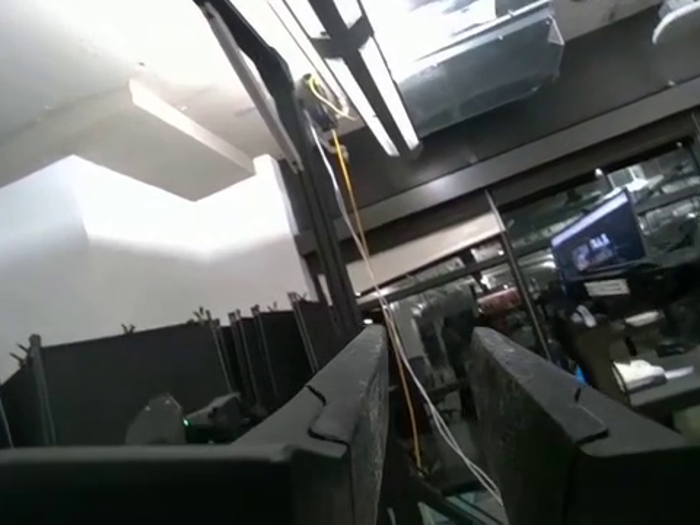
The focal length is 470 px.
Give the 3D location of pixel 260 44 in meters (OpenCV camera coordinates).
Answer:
(-0.149, -0.367, 0.804)

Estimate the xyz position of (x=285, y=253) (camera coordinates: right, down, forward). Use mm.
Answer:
(-471, -72, 3556)

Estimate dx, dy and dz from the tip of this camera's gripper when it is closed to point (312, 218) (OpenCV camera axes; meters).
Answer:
(-0.083, -0.096, 0.729)

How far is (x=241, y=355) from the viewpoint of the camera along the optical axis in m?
2.775

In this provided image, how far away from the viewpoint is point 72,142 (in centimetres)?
291.8

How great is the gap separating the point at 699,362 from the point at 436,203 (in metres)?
2.372

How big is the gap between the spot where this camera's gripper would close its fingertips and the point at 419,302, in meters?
3.545

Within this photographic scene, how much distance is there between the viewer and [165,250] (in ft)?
11.181

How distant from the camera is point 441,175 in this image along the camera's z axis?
3.479m

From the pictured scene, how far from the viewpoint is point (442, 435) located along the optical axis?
3.335 meters

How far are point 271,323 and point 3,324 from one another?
1559 mm

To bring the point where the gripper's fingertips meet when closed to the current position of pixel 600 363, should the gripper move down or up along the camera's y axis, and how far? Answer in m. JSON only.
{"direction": "down", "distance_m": 0.142}

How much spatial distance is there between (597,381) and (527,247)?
2.923 metres

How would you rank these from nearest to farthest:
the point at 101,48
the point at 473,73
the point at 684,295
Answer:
the point at 684,295, the point at 101,48, the point at 473,73

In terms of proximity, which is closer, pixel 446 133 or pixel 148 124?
pixel 148 124

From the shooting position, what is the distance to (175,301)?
3279mm

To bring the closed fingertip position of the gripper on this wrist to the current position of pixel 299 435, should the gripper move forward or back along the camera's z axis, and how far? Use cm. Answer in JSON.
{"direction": "back", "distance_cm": 4.7}

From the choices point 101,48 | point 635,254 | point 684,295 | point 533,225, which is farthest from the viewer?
point 533,225

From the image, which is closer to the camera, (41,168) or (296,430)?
(296,430)

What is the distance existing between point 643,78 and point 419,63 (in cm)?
180.7

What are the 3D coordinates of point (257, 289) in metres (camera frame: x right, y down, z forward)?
(-0.672, 0.197, 3.553)

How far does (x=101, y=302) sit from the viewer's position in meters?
2.823

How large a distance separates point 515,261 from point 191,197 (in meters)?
2.586

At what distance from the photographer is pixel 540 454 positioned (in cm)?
6.6

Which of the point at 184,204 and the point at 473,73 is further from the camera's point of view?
the point at 184,204

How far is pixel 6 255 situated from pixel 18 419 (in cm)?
130.3

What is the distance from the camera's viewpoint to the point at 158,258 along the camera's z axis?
332.2cm
